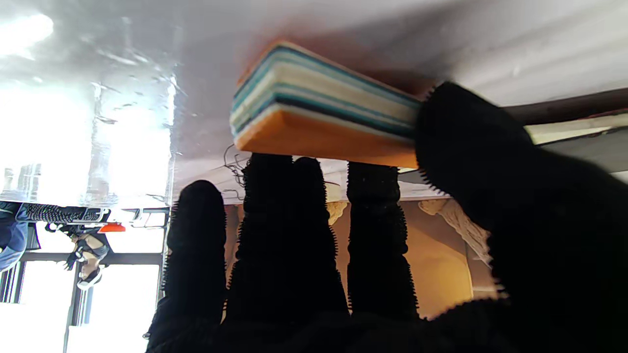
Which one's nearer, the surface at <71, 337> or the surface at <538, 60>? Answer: the surface at <538, 60>
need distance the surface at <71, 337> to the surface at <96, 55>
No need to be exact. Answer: 166 inches
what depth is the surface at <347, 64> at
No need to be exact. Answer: 3 inches
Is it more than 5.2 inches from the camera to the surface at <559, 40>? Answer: nope
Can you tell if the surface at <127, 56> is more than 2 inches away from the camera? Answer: yep
